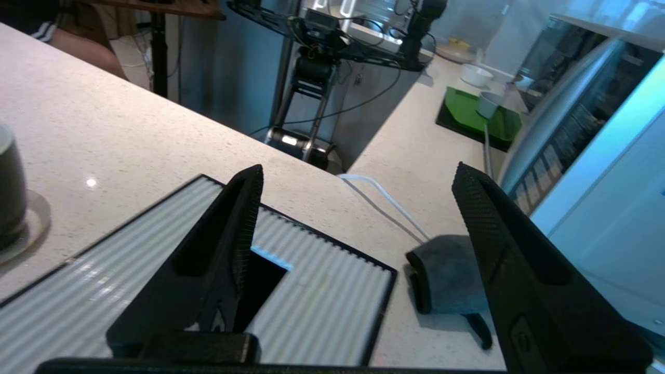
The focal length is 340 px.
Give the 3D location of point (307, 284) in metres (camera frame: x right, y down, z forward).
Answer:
(-0.012, 0.046, 0.156)

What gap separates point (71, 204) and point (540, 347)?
1.349 ft

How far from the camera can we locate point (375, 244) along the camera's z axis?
394 mm

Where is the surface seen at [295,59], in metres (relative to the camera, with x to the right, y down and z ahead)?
(-0.136, -0.466, 1.226)

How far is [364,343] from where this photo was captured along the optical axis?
0.465 feet

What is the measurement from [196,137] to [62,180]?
169mm

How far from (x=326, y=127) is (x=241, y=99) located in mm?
500

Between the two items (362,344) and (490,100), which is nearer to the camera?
(362,344)

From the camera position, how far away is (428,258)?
1.161 feet

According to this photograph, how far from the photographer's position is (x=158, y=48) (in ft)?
4.687

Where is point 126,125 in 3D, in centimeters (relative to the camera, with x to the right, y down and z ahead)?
(-28.9, -8.5, 46.5)

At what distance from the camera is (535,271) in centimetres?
8.3

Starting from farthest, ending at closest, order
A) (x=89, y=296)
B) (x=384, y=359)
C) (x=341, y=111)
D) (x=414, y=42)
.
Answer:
(x=341, y=111) → (x=414, y=42) → (x=384, y=359) → (x=89, y=296)

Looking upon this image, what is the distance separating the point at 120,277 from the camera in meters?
0.133

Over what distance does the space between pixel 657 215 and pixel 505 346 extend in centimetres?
35.6

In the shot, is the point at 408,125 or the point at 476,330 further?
the point at 408,125

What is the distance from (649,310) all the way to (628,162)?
0.180 m

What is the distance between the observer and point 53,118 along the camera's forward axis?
1.441 ft

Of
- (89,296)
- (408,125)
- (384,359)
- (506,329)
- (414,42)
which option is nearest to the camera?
(506,329)

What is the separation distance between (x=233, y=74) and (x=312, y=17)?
0.731 meters

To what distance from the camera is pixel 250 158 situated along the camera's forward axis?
18.72 inches

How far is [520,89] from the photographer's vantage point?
63.9cm

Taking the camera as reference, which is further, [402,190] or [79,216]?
[402,190]
